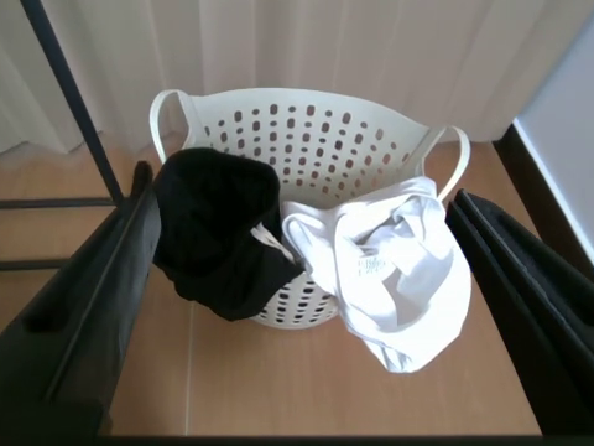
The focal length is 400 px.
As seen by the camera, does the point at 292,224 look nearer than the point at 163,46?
Yes

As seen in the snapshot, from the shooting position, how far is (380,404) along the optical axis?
2.491 feet

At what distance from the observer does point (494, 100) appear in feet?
3.411

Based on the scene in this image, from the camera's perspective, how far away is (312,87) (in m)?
0.941

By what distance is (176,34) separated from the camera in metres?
0.793

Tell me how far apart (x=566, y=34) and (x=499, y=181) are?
0.375 m

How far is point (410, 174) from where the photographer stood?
2.307 feet

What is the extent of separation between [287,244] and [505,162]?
0.865 meters

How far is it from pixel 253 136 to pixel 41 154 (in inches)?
24.70

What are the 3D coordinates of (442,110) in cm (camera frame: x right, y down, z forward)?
(37.7, -29.1, 105.9)

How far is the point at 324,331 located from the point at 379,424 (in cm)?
19.6

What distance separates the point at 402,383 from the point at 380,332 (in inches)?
14.93

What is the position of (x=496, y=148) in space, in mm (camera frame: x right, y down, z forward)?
(576, -216, 1183)

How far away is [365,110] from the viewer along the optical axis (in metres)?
0.747

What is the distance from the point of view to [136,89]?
873 mm

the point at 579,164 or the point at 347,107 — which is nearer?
the point at 347,107

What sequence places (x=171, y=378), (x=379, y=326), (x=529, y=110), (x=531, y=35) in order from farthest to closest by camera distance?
(x=529, y=110) > (x=531, y=35) > (x=171, y=378) > (x=379, y=326)

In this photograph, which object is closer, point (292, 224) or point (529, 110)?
point (292, 224)

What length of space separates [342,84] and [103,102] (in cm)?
55.3

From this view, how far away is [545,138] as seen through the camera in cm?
101.8

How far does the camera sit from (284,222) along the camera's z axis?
0.555 meters

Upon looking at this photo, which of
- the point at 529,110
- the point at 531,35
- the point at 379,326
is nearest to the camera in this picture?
the point at 379,326

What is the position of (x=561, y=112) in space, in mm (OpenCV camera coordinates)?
(620, -260, 967)
